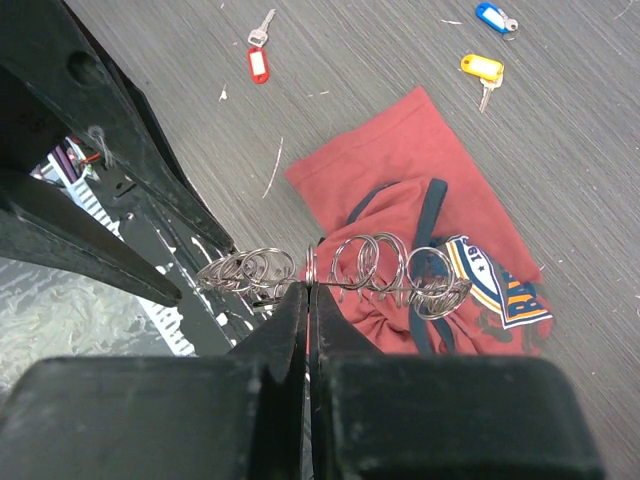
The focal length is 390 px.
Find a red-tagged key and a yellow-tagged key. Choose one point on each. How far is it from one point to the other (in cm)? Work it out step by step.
Red-tagged key: pixel (258, 65), depth ≈ 49.0 cm
Yellow-tagged key: pixel (487, 69), depth ≈ 45.2 cm
Difference in the image plane ≈ 27.2 cm
Depth difference = 49.0 - 45.2 = 3.8 cm
Straight-line distance = √(difference in the image plane² + depth difference²) = √(27.2² + 3.8²) = 27.5 cm
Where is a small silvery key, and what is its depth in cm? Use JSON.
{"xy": [258, 37], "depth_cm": 49.5}
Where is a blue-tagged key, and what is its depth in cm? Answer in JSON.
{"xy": [498, 17], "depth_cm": 45.8}
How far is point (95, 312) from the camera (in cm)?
48.9
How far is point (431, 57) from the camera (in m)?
0.469
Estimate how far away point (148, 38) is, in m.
0.515
